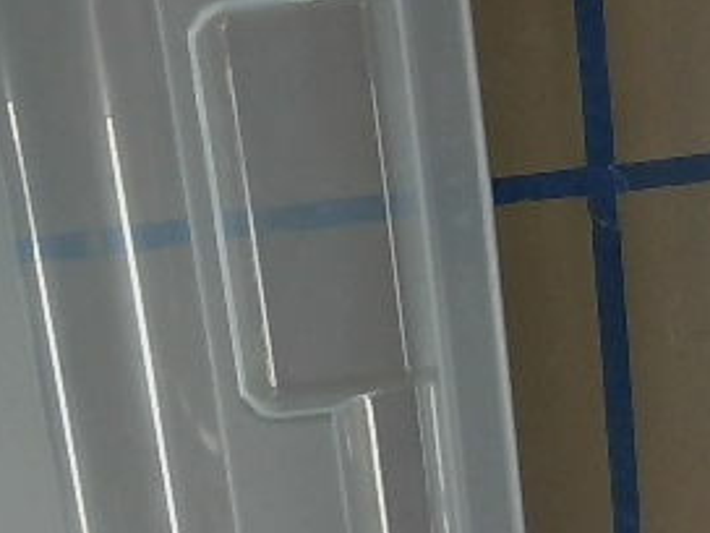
[request] In three-dimensional space, how far apart are the surface at x=640, y=385 and the surface at x=447, y=14 (millimeters)? Answer in a sentence.
[reply] The estimated distance from the surface at x=447, y=14 to the surface at x=640, y=385 is 238 mm.
[request] distance camera the surface at x=528, y=87
(in millimeters) Answer in a sentence.
[reply] The distance between the lens and the surface at x=528, y=87 is 426 mm.
[request] Is the separation between the surface at x=447, y=14 and the camera under 500 mm? (yes/no)
[reply] Yes
[request] Straight-line distance, the surface at x=708, y=220 to the surface at x=627, y=111 (millimeters)? Answer in a sentence.
[reply] Between the surface at x=708, y=220 and the surface at x=627, y=111, the distance is 49 mm.
[request] the depth at the surface at x=700, y=233 (millimeters)? Answer in a sentence.
[reply] The camera sees the surface at x=700, y=233 at a depth of 443 mm.
